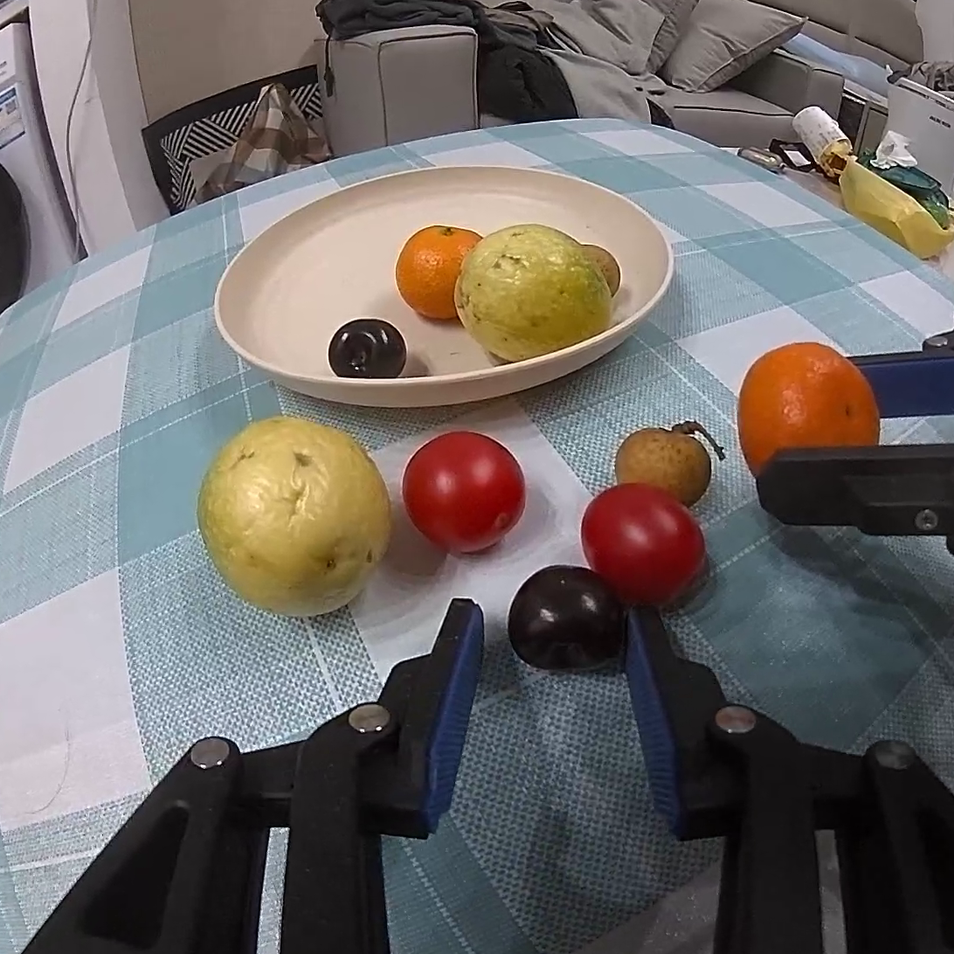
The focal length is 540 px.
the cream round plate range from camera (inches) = 9
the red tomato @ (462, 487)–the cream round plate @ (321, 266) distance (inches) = 7
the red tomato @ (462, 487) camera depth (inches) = 5
